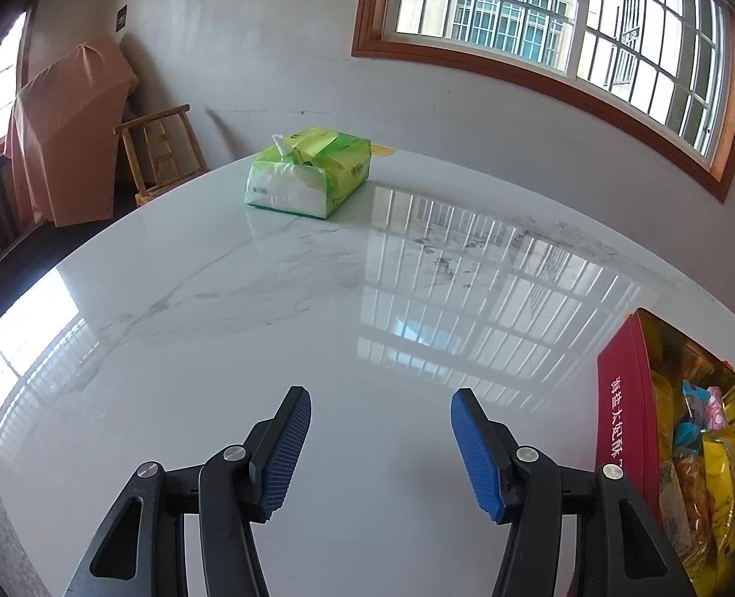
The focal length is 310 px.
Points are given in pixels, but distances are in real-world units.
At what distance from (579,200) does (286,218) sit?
104.6 centimetres

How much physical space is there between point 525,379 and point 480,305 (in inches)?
2.70

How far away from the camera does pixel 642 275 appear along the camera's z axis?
0.31 m

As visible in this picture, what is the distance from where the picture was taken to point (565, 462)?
0.13 m

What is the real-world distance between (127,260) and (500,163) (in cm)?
106.8

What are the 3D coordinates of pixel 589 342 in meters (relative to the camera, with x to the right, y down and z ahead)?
(0.180, 0.034, 0.202)

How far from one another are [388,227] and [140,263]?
0.779 feet

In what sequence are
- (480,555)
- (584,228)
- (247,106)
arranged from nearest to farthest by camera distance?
(480,555), (584,228), (247,106)

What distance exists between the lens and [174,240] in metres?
0.25

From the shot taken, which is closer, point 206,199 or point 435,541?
point 435,541

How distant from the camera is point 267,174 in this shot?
0.27 m

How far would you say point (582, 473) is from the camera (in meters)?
0.06

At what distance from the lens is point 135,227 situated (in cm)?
26.8

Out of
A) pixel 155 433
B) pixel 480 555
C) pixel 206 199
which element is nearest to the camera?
pixel 480 555

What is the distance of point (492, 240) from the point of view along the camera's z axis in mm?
302

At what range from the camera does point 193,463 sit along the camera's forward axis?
11.4 centimetres

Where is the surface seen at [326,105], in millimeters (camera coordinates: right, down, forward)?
(-163, -746, 1026)

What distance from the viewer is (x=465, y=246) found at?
282mm

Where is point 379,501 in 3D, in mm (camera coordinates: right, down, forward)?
(5, 88, 114)

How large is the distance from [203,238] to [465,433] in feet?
0.88

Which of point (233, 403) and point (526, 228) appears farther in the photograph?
point (526, 228)

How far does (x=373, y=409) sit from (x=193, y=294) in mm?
150
